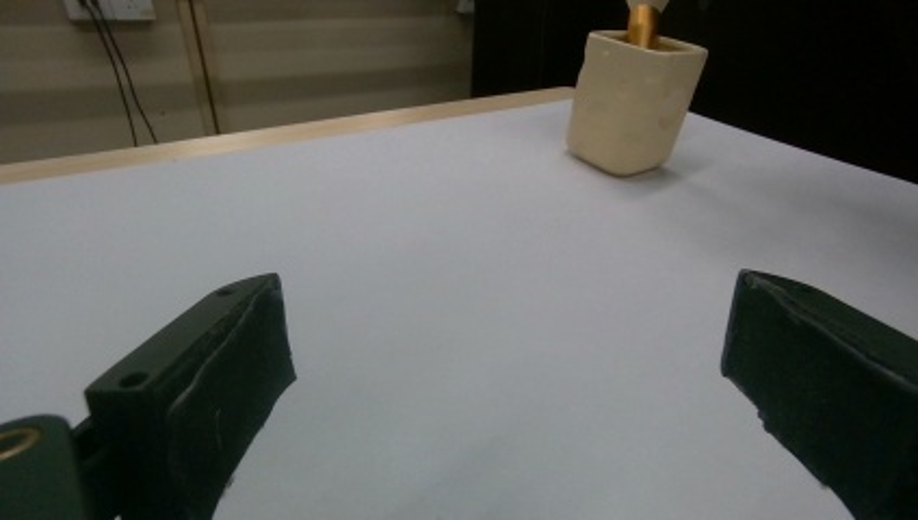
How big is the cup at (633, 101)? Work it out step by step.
Actual size ~ 10.2 cm
Endpoints: (615, 174), (646, 50)
Size in the image = sqrt((646 - 615)**2 + (174 - 50)**2) = 128 px
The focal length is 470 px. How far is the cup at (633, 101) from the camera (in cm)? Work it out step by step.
Depth = focal length * actual size / size in the image = 470 * 10.2 / 128 = 37.5 cm
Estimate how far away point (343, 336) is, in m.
0.23
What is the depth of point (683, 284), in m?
0.29
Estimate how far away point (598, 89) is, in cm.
39.8
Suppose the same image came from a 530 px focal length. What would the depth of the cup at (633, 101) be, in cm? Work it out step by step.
Depth = focal length * actual size / size in the image = 530 * 10.2 / 128 = 42.2 cm
